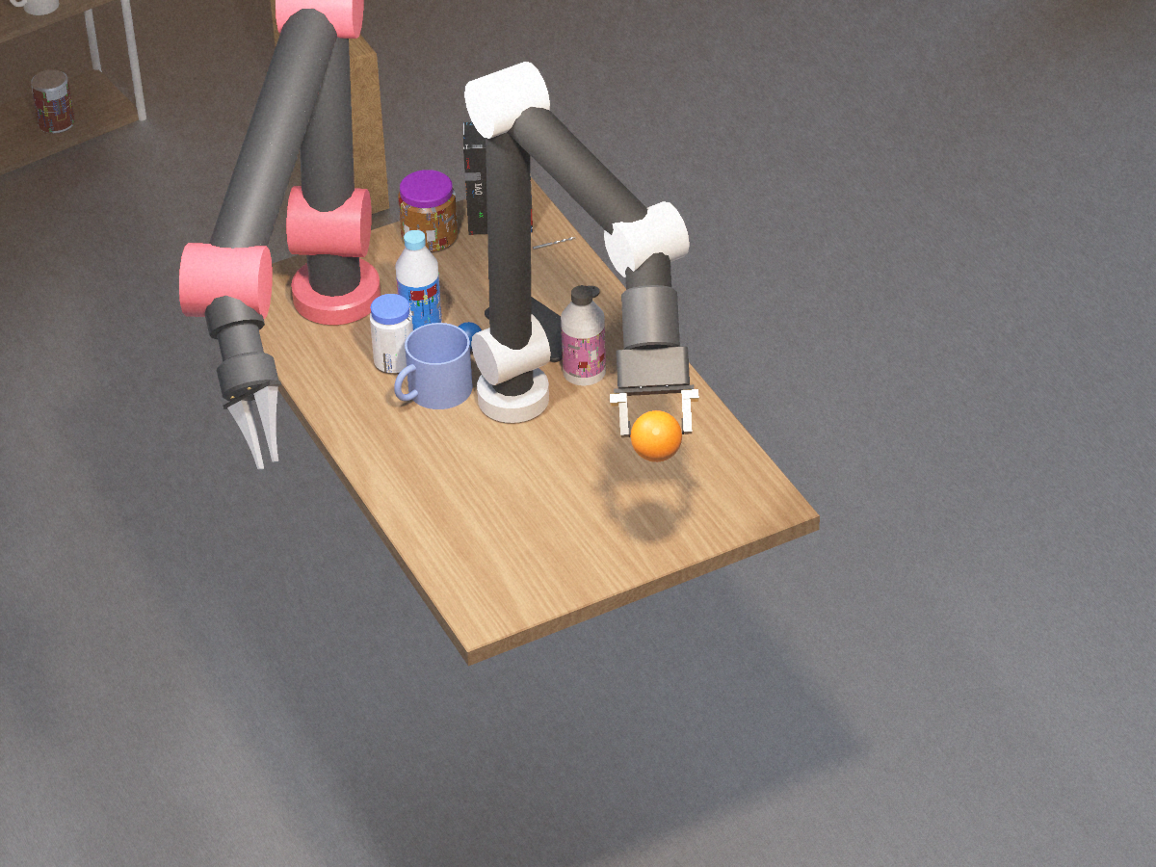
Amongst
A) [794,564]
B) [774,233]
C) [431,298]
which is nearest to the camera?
[431,298]

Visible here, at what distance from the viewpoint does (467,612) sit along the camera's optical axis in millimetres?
4093

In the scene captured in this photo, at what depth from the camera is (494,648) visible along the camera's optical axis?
4.062 meters

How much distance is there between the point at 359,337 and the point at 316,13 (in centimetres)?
50.2

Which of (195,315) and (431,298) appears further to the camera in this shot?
(431,298)

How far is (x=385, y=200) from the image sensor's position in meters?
6.030

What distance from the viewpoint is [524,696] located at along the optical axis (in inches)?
199.77

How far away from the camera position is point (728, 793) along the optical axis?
4.908 meters

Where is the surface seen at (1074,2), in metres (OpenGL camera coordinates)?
(1.045, 0.907, -6.519)

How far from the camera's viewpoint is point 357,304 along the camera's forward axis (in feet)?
14.840

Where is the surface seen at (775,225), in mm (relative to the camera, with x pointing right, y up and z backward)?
(380, 401, -5981)

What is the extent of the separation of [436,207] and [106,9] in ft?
7.252

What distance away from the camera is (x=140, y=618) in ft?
17.159

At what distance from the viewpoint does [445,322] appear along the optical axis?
14.888ft

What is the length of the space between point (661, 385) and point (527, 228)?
0.322 m

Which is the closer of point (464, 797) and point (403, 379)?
point (403, 379)

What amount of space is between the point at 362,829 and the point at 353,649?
395mm
